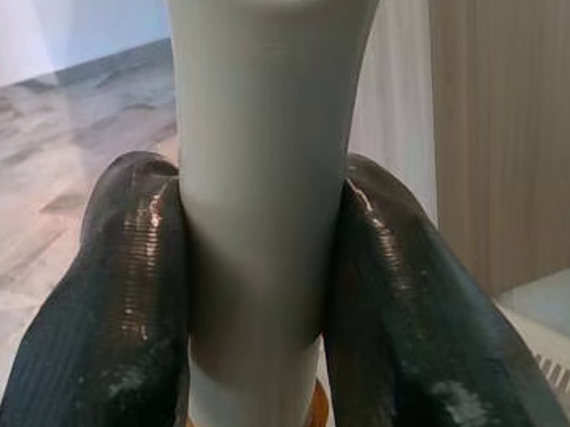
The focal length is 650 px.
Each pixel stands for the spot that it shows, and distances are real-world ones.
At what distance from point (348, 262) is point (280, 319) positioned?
0.01m

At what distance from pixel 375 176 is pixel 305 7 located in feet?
0.10

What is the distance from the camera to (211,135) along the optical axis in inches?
2.83

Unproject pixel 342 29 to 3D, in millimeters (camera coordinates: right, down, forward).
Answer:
(6, -19, 65)

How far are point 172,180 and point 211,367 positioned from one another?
27 mm

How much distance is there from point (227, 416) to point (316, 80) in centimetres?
5.4

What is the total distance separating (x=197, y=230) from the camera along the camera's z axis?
79mm

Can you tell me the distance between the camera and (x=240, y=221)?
7.5 cm

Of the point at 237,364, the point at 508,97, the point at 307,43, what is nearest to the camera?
the point at 307,43

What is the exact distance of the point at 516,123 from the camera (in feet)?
3.34

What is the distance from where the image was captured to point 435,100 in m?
0.95

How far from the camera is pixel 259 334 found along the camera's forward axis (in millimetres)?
86

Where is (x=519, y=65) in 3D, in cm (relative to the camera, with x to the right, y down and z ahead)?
(33.8, -21.6, 96.5)

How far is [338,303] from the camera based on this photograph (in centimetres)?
8.1

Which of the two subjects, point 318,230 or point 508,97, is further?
point 508,97

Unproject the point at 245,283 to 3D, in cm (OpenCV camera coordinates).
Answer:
(-0.5, 0.8, 8.0)

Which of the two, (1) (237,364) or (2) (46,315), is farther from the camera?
(1) (237,364)

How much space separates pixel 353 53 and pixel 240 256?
2.7 centimetres

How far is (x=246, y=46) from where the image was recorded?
2.51 inches

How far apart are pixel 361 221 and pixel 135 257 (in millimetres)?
27

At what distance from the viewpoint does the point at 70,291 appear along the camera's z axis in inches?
2.66

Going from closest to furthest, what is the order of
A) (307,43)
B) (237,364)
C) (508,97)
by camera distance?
(307,43) → (237,364) → (508,97)
